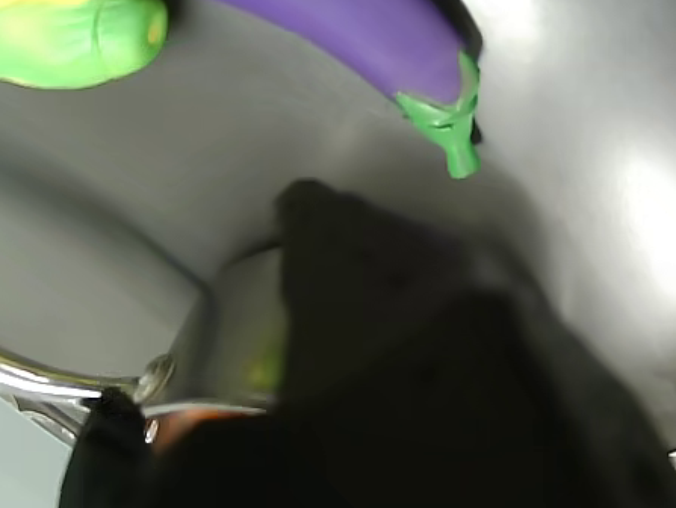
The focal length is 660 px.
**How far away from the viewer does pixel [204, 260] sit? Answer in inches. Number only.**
12.6

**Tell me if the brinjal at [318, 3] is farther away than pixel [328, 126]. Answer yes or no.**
No

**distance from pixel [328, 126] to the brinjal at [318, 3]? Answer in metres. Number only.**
0.070

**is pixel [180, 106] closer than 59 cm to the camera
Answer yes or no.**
Yes

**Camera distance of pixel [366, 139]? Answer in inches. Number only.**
9.8

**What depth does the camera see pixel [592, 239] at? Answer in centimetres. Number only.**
25.0

